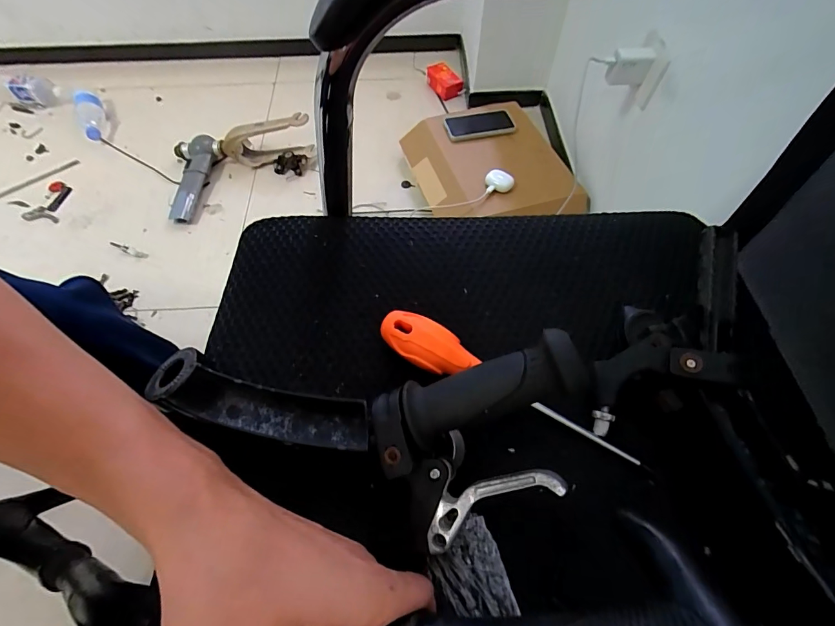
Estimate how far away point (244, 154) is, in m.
0.946
